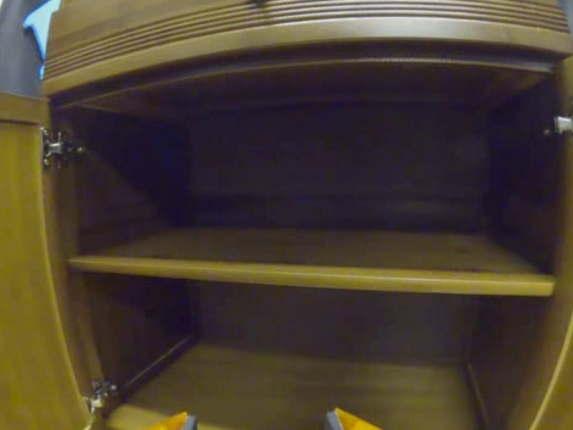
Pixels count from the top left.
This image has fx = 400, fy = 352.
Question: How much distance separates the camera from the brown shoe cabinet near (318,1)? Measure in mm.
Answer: 301

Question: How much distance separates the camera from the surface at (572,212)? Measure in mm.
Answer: 269

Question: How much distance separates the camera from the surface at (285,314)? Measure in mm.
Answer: 720

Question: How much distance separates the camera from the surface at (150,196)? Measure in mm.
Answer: 607

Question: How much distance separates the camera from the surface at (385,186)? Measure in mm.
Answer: 642

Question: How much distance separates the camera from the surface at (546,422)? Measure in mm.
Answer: 252

